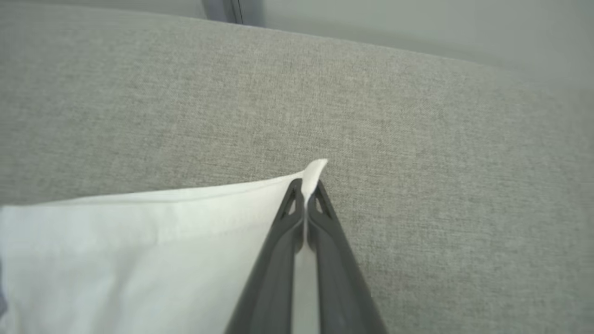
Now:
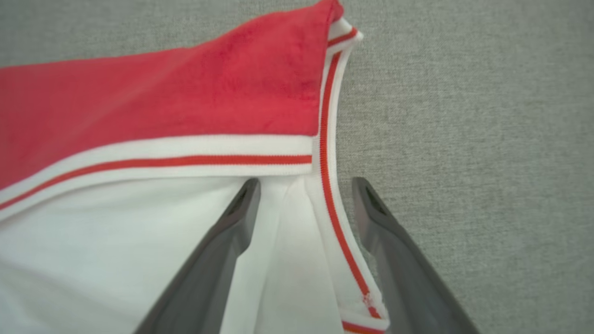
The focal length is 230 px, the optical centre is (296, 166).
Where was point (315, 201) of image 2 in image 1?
out of view
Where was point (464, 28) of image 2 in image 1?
out of view
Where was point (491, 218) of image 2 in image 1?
out of view
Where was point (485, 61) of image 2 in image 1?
out of view
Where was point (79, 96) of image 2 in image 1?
out of view
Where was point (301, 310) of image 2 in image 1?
out of view
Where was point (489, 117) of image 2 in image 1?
out of view
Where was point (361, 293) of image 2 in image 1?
out of view
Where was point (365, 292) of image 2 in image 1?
out of view
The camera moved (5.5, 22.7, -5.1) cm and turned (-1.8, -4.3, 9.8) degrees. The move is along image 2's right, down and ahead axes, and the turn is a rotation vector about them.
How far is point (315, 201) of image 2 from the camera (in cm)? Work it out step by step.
In image 1: out of view, so can't triangulate
Depth by eye ≈ 11.1 cm
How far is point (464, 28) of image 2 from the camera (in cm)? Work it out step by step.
In image 1: out of view, so can't triangulate
Depth by eye ≈ 12.4 cm
